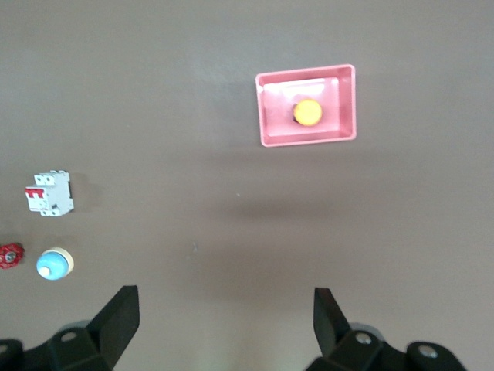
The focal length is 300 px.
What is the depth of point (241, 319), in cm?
63.1
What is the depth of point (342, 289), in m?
0.598
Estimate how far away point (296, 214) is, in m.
0.567
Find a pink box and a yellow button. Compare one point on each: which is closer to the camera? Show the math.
Pink box: at (329, 85), depth ~ 50.5 cm
Yellow button: at (307, 112), depth ~ 43.9 cm
Depths: 43.9 < 50.5
Closer to the camera: yellow button
